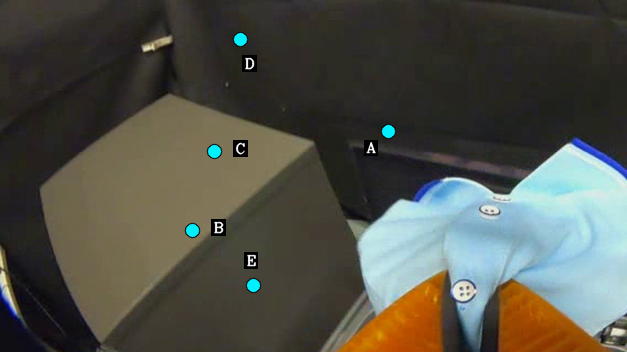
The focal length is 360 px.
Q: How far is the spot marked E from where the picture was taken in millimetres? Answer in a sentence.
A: Looking through the camera, the spot marked E is about 345 mm away.
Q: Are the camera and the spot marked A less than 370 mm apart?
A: No
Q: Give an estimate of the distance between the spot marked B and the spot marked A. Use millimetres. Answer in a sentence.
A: A string stretched from the spot marked B to the spot marked A would measure 656 mm.
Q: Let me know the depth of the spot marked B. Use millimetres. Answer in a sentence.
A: The camera sees the spot marked B at a depth of 304 mm.
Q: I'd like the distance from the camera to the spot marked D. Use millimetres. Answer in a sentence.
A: The distance from the camera to the spot marked D is 992 mm.
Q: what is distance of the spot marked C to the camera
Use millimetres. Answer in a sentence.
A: The range from the camera to the spot marked C is 393 mm.
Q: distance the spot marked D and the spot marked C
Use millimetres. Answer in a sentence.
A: A straight line from the spot marked D to the spot marked C would be 735 mm long.
